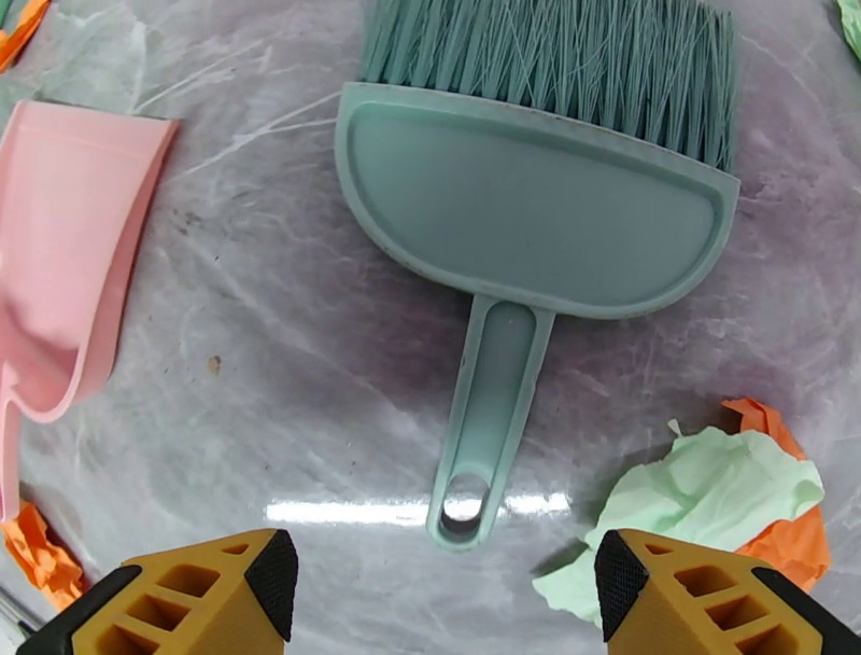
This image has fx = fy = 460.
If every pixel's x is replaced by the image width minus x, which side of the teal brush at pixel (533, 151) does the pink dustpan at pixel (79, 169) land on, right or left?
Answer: right
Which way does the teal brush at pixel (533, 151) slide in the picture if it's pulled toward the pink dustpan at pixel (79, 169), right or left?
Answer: left
